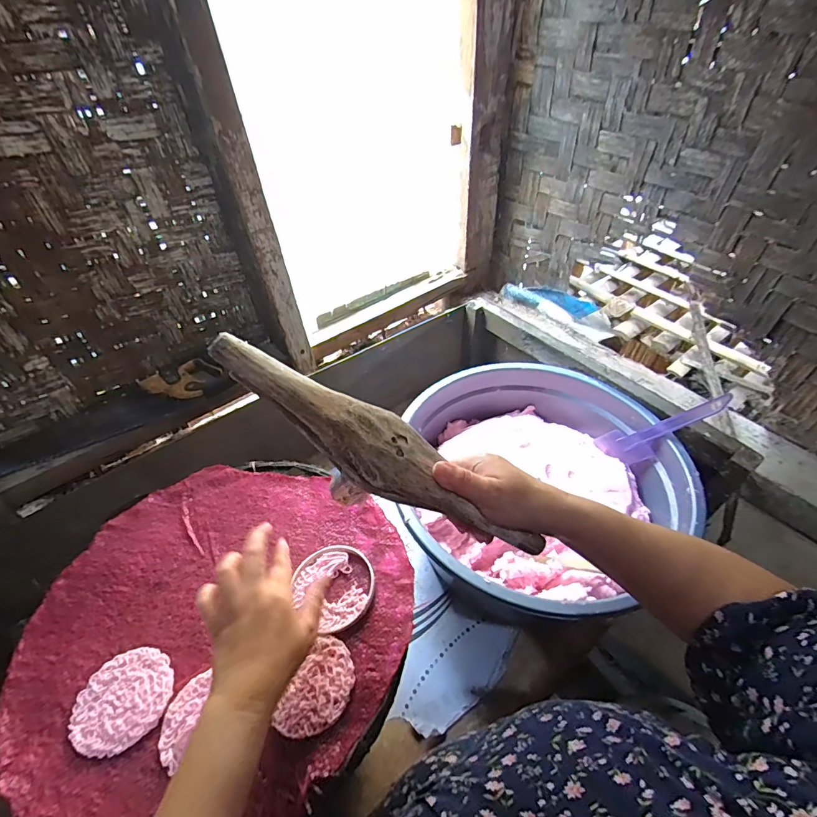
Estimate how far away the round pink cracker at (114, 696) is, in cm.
38.3
